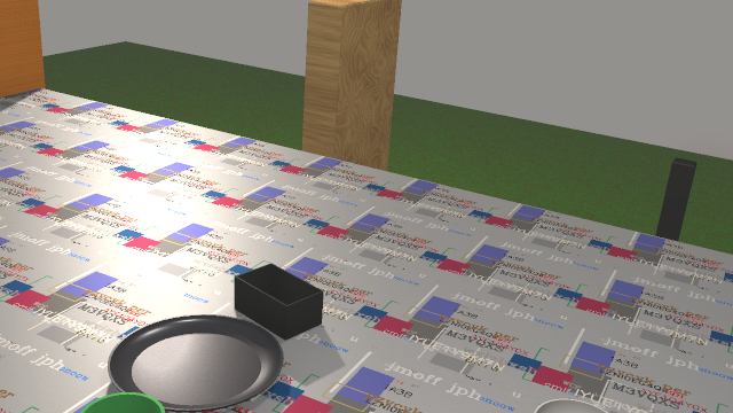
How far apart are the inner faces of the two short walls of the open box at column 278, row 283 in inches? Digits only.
3.5
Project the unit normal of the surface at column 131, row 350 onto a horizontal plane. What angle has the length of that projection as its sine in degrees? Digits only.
20
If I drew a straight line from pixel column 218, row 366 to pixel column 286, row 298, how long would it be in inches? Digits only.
6.3
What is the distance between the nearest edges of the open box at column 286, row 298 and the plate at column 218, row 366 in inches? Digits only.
0.8
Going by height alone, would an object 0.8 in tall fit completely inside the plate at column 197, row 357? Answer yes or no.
No
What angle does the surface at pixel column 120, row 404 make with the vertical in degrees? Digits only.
0
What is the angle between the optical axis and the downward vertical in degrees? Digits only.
68
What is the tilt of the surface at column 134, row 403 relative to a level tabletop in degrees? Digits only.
90
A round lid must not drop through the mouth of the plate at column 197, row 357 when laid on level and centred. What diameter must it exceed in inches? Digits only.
6.9
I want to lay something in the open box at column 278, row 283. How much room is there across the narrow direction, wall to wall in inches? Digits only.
2.1
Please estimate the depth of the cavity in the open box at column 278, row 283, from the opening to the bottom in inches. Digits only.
1.7
